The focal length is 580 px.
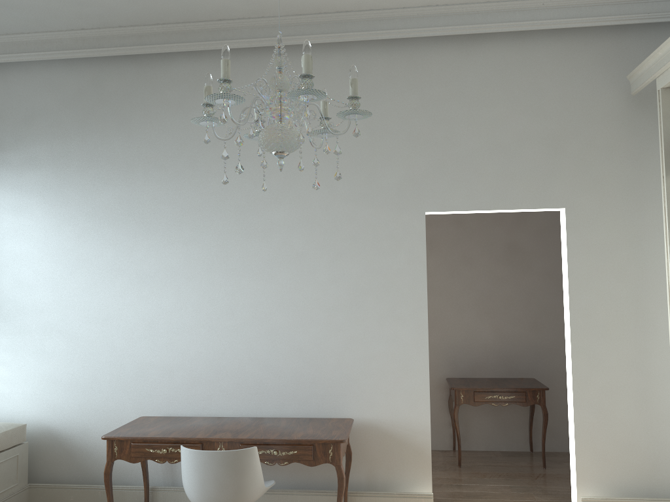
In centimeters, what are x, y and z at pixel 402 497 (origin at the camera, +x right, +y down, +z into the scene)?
(43, 157, 369)

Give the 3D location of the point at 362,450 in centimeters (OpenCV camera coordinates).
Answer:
(18, 131, 382)

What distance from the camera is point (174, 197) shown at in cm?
407

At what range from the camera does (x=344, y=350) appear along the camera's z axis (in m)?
3.88

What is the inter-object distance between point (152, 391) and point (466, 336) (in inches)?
112

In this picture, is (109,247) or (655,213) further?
(109,247)

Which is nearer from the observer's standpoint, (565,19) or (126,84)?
(565,19)

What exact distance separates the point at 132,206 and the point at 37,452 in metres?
1.85

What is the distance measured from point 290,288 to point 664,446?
8.42 ft

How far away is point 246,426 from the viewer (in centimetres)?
357

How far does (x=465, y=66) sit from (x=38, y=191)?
3.14 meters

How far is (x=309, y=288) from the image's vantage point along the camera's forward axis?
3.93m

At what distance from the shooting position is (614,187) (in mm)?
3751

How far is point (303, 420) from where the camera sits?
12.1ft

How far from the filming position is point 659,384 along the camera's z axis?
3.65 meters

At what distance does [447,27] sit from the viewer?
3811mm

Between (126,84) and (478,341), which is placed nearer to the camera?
(126,84)

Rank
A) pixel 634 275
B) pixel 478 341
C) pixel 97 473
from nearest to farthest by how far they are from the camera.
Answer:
pixel 634 275 < pixel 97 473 < pixel 478 341

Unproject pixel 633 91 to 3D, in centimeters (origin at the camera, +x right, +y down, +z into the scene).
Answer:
(188, -100, 365)

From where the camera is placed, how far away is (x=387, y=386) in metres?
3.83

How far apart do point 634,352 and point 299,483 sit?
232 centimetres

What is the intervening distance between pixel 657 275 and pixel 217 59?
3.28 meters

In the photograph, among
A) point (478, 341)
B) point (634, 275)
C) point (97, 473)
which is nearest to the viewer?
point (634, 275)
